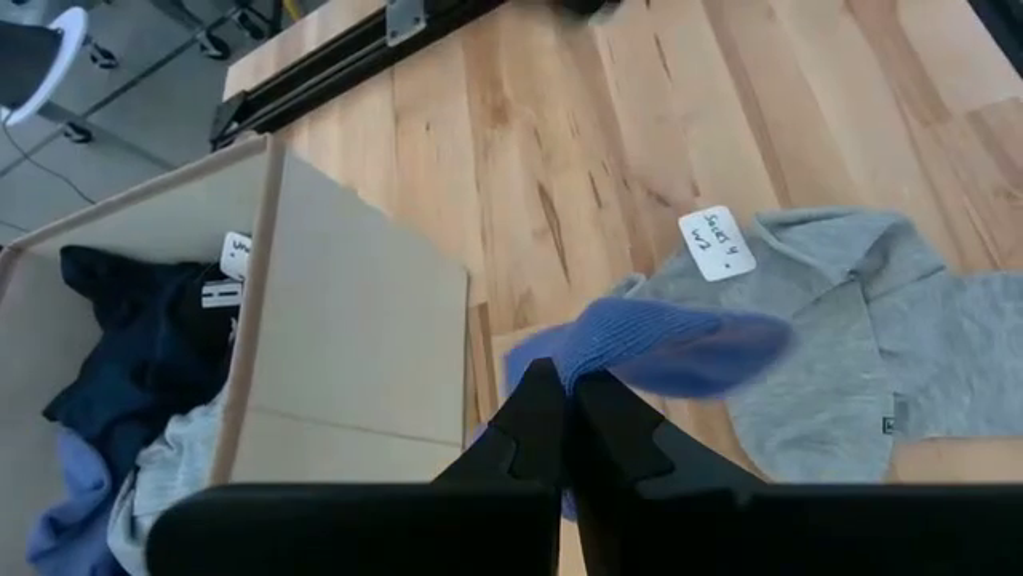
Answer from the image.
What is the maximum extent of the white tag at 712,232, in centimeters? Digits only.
4.9
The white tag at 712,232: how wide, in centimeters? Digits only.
3.5
